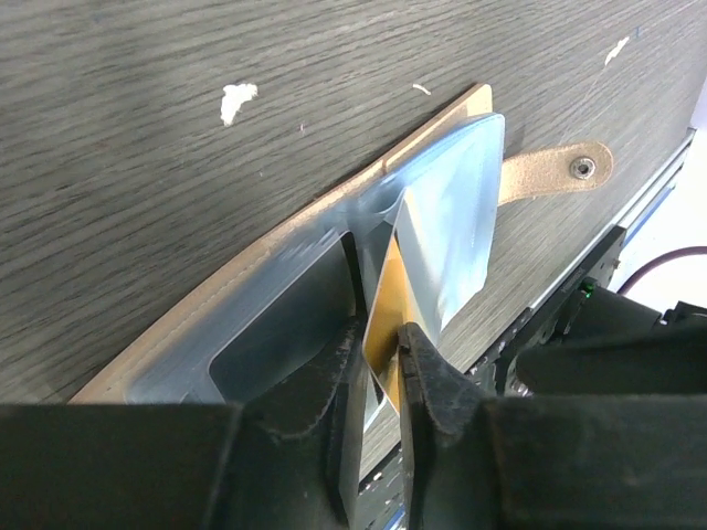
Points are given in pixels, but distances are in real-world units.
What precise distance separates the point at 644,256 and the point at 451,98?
0.563 meters

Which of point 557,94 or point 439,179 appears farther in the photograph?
point 557,94

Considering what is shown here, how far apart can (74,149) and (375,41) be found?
0.251 feet

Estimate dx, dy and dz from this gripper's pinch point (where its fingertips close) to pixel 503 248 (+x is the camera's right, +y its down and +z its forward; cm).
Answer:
(7.0, -2.7, 9.5)

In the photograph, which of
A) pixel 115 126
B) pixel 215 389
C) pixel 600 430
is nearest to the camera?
pixel 600 430

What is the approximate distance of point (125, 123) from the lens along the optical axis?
0.295 ft

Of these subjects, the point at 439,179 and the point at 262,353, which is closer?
the point at 262,353

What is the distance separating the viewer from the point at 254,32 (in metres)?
0.100

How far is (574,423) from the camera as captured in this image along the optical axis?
3.2cm

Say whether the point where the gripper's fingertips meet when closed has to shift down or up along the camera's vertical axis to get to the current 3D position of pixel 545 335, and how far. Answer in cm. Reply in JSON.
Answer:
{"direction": "down", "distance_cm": 3.2}

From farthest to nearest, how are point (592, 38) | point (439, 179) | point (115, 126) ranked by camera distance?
point (592, 38) > point (439, 179) > point (115, 126)

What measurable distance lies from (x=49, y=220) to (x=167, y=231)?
22mm

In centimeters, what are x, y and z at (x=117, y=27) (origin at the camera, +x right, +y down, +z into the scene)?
(-4.0, -4.0, 8.3)

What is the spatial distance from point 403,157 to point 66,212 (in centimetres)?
8.9

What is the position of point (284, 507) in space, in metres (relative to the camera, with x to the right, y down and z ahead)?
(-0.008, 0.028, 0.056)

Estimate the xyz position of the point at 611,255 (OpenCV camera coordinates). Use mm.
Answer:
(223, -8, 397)

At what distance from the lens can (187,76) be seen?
0.094 metres

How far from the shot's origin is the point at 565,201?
0.928 feet

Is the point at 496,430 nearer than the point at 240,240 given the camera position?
Yes

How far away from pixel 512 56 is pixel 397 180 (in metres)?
0.078

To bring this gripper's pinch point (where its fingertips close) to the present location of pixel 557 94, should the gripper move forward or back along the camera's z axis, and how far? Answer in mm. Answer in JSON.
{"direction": "forward", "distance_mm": 66}

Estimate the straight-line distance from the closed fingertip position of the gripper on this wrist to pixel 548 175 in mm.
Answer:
106

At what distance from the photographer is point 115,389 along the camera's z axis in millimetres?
102

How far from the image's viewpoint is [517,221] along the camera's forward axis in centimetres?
24.2

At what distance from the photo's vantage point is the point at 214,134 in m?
0.103

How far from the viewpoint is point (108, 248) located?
0.097 meters

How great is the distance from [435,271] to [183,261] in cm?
9.7
